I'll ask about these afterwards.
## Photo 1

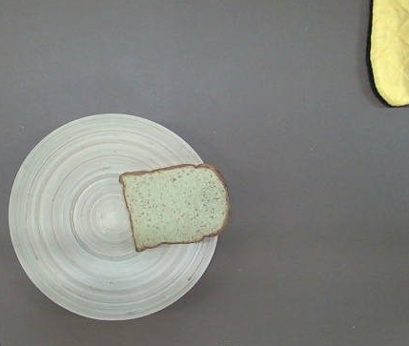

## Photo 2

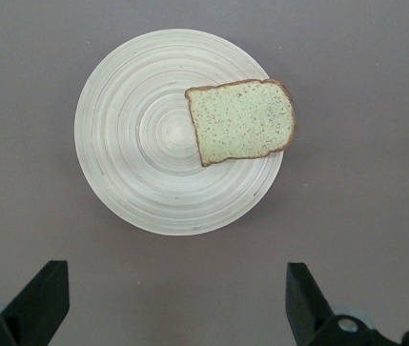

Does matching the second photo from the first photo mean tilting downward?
yes
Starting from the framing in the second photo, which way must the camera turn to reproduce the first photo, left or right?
right
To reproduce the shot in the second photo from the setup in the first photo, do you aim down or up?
down
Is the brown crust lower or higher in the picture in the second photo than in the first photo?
higher
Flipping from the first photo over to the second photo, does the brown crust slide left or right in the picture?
right
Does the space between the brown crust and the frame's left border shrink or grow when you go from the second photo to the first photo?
shrink
